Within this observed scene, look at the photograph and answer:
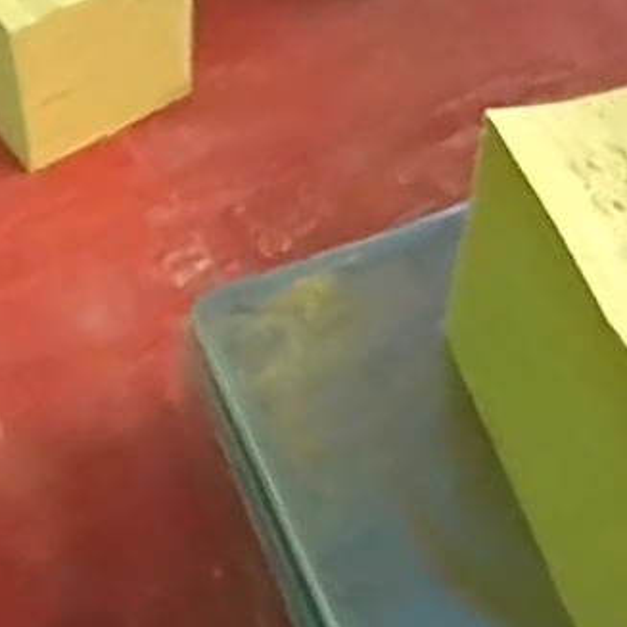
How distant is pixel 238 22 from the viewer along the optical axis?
0.727 m

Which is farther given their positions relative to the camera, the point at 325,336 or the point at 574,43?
the point at 574,43

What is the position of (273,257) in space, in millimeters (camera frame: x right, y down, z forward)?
(-22, -31, 626)

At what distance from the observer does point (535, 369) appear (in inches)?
15.62

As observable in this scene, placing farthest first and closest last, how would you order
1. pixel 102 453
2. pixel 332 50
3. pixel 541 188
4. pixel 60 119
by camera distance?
pixel 332 50 → pixel 60 119 → pixel 102 453 → pixel 541 188

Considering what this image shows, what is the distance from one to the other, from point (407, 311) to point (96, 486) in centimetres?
17.7

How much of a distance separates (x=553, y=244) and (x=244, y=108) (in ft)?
1.179

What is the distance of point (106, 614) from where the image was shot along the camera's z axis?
0.511 meters

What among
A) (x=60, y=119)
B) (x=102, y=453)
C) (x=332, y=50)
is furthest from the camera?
(x=332, y=50)

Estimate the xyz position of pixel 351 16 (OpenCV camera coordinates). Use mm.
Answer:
(26, -199, 739)

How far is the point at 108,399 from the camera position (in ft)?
1.882

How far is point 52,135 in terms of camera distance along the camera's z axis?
63.8 cm

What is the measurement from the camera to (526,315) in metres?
0.396

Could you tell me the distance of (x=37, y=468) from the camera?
549 millimetres

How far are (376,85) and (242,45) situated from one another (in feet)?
0.300

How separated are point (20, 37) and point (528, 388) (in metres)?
0.338

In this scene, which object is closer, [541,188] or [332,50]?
[541,188]

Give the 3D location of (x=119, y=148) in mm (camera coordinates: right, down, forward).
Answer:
(-116, -99, 664)

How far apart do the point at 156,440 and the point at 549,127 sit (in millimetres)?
268

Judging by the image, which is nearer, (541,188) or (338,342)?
(541,188)

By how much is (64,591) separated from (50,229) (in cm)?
20.8

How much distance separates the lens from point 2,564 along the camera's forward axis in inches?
20.46

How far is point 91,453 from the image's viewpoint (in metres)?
0.557
